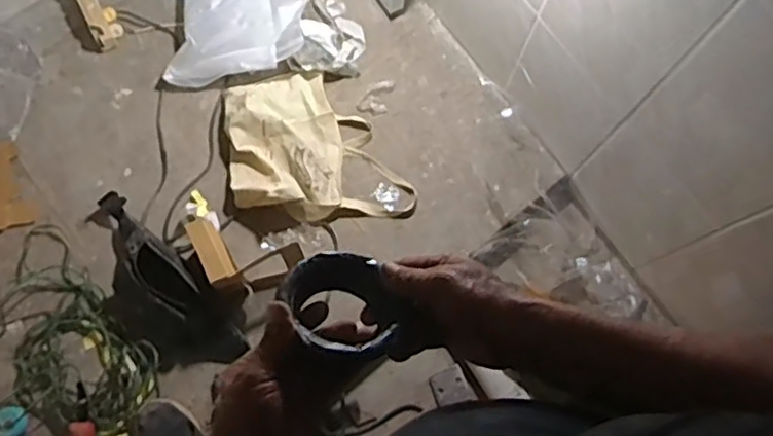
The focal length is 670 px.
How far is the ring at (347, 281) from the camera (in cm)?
58.5
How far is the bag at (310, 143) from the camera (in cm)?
145.8
